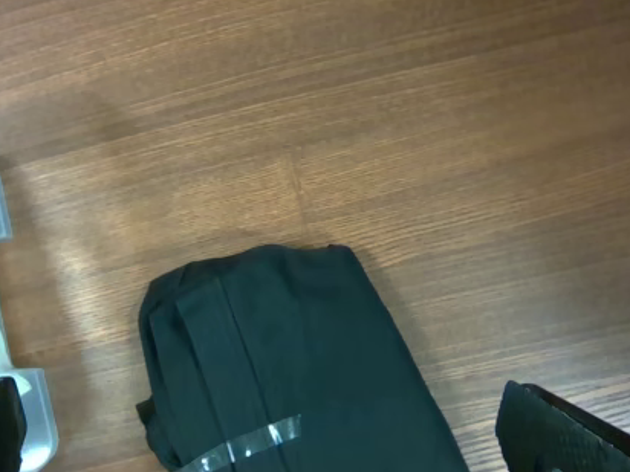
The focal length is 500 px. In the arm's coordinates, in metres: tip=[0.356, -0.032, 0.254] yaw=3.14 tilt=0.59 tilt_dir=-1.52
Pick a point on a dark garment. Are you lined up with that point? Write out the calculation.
Dark garment: at (271, 339)
Where the gripper would land: (286, 334)
Offset right in the image ≈ -0.010 m
Offset up in the image ≈ -0.003 m
Image right, in the arm's axes = (cos(yaw), sin(yaw)) = (cos(3.14), sin(3.14)) = (-1.000, 0.002)
Image up, in the arm's axes = (-sin(yaw), cos(yaw)) = (-0.002, -1.000)
Move = offset right × image right + offset up × image up = -0.010 × (-1.000, 0.002) + (-0.003) × (-0.002, -1.000) = (0.010, 0.003) m
Goal = tip + move = (0.356, -0.032) + (0.010, 0.003) = (0.366, -0.029) m
Length of the move = √(0.010² + 0.003²) = 0.010 m
Lined up (within 0.02 m)? 0.010 < 0.02, so yes
